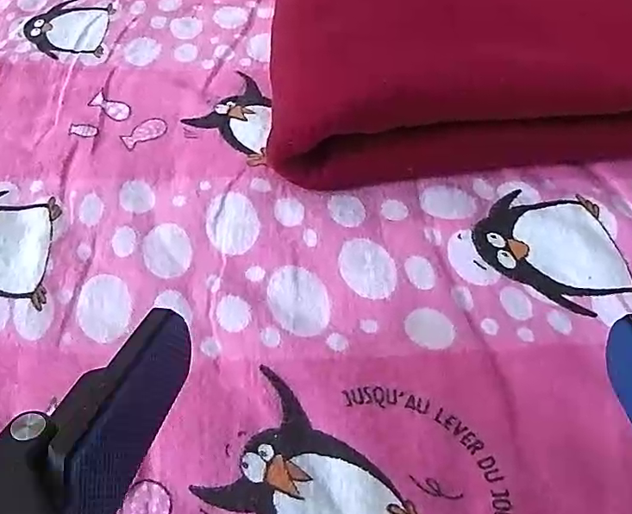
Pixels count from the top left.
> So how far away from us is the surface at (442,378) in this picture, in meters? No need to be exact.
The camera is 0.14 metres from the surface at (442,378).
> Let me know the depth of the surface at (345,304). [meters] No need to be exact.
Roughly 0.15 metres from the viewpoint.
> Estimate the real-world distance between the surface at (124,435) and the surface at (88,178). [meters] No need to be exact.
Roughly 0.12 metres.
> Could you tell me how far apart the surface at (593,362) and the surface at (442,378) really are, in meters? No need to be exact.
approx 0.04 metres
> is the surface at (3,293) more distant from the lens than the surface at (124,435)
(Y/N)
Y
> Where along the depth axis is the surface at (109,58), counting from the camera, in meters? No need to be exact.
Roughly 0.23 metres.
